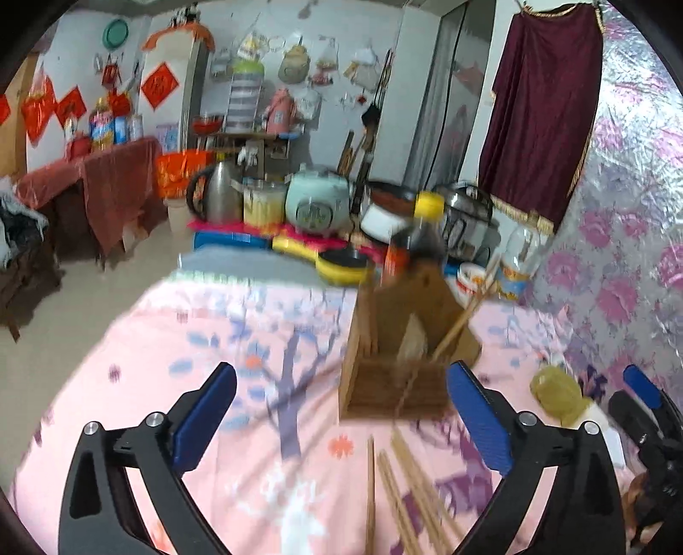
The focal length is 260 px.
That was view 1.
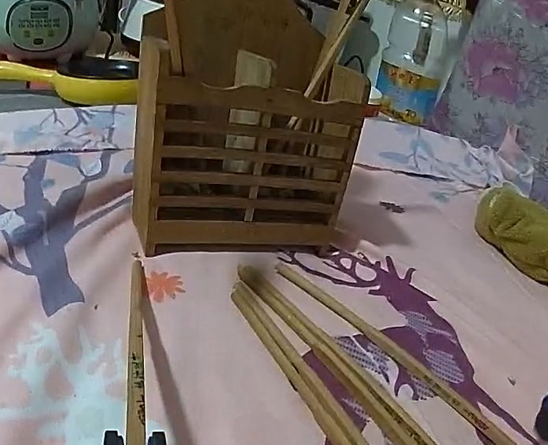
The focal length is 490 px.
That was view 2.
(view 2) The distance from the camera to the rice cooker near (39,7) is 70.8 cm.
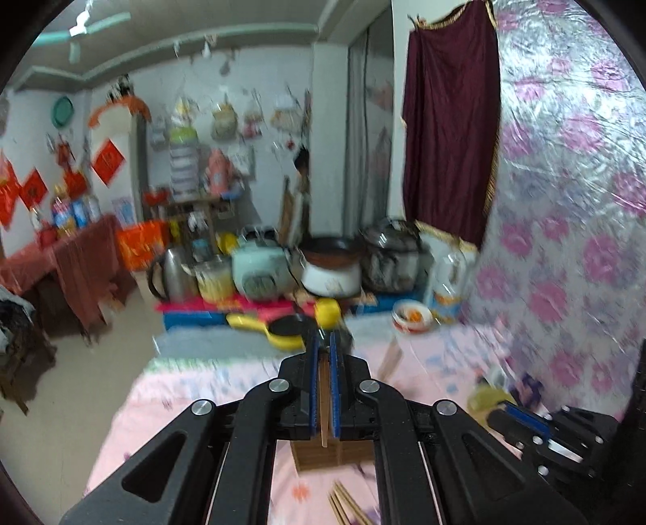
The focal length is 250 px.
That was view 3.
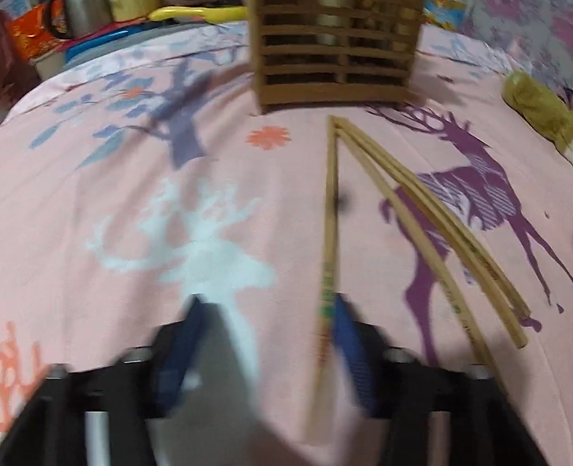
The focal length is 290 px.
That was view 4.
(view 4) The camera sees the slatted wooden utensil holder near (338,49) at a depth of 18.5 cm.
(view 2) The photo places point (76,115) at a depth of 50.3 cm.
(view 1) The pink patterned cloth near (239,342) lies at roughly 38.7 cm from the camera.
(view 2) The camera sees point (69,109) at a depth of 51.3 cm.
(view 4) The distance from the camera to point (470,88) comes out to 29.3 cm.
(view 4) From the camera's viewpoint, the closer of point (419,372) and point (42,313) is point (419,372).
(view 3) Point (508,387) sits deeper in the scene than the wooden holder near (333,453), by 13.2 cm.
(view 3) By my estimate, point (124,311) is 151.4 cm from the camera.
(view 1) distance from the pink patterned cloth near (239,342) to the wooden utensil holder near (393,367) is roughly 24.9 cm
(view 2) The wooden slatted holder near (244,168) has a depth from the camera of 31.7 cm.
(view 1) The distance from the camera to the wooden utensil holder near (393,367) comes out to 26.1 cm.
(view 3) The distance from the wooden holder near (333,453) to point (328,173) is 210.6 cm.
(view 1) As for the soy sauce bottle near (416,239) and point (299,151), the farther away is point (299,151).
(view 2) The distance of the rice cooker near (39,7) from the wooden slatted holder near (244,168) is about 63.2 cm.
